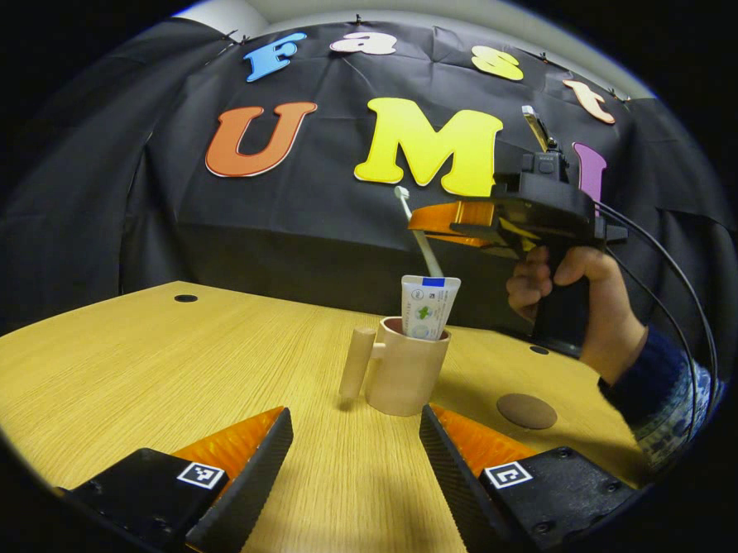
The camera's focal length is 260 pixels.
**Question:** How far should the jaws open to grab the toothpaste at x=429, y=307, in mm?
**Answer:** approx. 41 millimetres

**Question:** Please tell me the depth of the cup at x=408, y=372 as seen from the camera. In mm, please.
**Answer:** approx. 223 millimetres

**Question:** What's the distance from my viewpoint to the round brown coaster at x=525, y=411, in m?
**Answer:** approx. 0.253 metres

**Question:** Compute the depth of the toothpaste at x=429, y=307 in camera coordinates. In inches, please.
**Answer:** approx. 8.0 inches

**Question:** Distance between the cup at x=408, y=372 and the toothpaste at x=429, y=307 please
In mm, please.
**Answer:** approx. 71 millimetres

